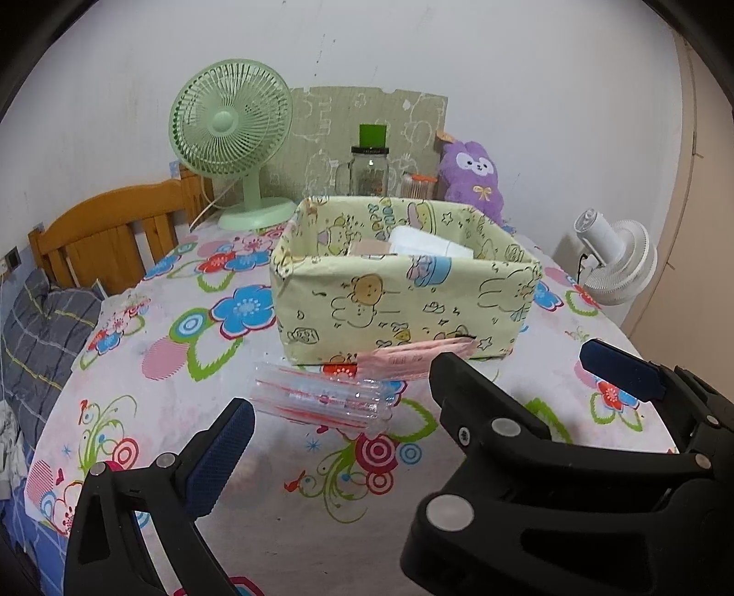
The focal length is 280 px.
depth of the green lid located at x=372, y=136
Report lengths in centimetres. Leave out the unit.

43.8

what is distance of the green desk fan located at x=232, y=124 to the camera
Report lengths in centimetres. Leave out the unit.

31.4

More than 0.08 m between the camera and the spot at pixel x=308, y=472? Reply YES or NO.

YES

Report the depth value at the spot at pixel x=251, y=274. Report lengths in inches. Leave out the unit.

13.5

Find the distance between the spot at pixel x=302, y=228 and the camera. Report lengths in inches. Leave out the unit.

9.6

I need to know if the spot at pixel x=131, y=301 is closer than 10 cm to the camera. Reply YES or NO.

NO

